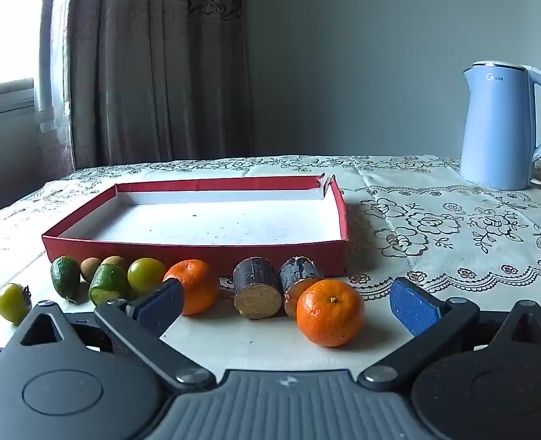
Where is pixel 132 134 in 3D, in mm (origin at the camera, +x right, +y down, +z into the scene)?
(-416, -251, 876)

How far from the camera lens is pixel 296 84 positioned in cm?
122.9

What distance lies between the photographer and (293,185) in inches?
16.78

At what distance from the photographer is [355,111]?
115.1 cm

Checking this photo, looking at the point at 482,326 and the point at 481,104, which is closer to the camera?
the point at 482,326

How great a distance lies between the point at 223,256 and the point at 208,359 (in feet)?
0.304

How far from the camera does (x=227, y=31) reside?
119.0cm

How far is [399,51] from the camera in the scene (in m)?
0.983

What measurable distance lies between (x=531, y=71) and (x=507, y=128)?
12.4 cm

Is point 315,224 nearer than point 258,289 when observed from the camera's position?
No

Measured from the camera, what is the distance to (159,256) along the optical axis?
0.261 metres

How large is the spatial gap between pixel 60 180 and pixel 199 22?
2.761 ft

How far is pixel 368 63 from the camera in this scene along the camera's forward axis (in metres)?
1.058

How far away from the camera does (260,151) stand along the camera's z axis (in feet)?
4.612

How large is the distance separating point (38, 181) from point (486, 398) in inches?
41.88

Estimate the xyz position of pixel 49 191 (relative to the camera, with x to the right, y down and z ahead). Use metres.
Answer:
(-0.472, -0.054, 0.564)

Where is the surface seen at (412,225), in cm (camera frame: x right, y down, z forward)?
(16.3, 0.8, 34.5)

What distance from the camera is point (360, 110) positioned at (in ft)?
3.739

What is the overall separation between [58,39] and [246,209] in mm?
760

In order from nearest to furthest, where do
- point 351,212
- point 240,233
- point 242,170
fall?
point 240,233
point 351,212
point 242,170

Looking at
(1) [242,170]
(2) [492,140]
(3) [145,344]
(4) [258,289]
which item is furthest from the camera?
(1) [242,170]

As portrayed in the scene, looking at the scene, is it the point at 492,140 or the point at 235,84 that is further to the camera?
the point at 235,84

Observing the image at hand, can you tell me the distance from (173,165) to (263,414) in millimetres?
681
